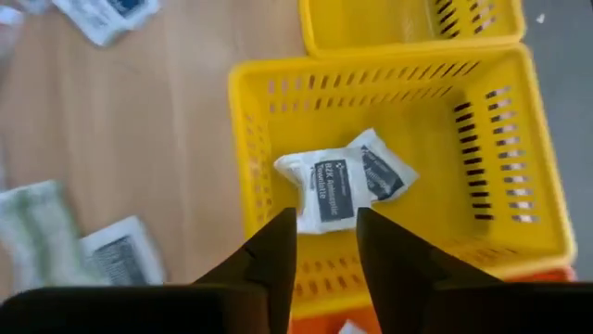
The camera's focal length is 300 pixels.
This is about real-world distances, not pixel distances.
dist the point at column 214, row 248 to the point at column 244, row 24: 14.4 cm.
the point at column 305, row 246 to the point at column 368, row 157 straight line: 6.6 cm.
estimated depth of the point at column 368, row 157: 18.3 cm.
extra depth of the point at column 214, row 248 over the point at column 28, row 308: 14.6 cm.
